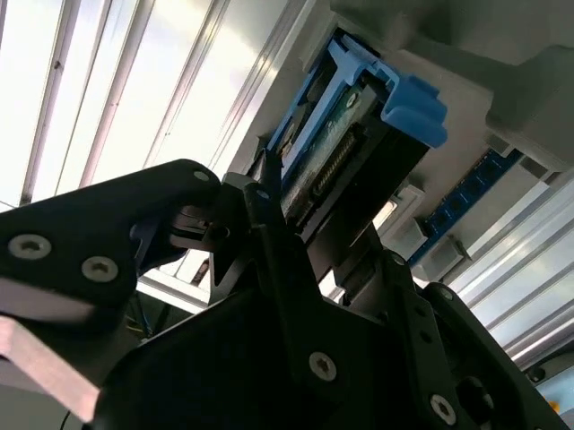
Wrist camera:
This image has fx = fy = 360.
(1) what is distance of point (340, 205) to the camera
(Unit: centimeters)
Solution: The depth is 10.7 cm.
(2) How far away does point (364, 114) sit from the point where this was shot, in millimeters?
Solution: It's about 96 mm away.
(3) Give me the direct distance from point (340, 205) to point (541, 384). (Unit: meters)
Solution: Just about 0.387 m.
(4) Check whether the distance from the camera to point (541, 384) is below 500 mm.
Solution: yep
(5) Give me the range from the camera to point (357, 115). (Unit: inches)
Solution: The depth is 4.0 in.
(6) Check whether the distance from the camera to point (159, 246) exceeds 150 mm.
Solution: nope
